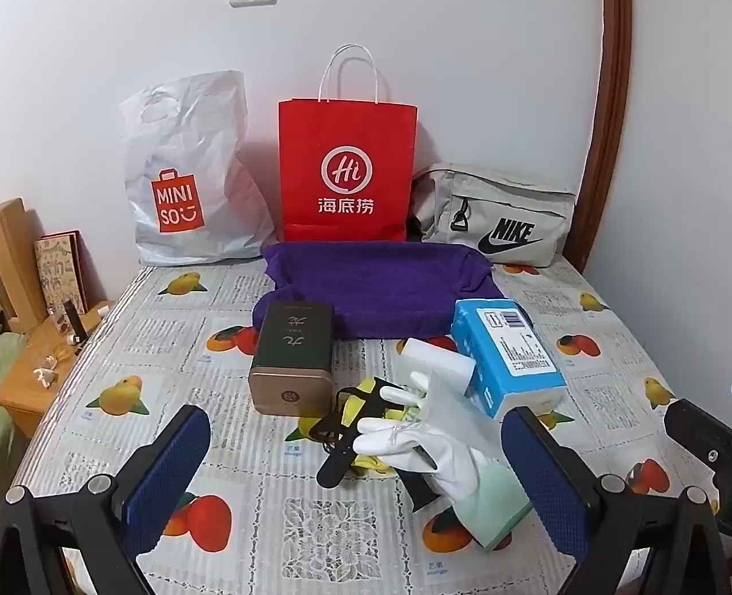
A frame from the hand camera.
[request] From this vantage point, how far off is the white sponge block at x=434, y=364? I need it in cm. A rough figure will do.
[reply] 36
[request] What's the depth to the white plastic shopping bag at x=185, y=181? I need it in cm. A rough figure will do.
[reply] 46
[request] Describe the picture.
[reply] Two gripper jaws face a table with a fruit-patterned cloth, holding three bags along the wall, a purple cloth-like item, a dark tin, a blue pack, and a pile of gloves and straps.
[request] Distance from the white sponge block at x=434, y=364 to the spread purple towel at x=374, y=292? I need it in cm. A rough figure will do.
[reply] 20
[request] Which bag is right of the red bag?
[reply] The light grey Nike bag
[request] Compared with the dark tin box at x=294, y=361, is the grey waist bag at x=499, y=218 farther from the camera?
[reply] Yes
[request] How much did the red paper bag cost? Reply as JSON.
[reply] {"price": null, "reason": "can't tell from the photo"}
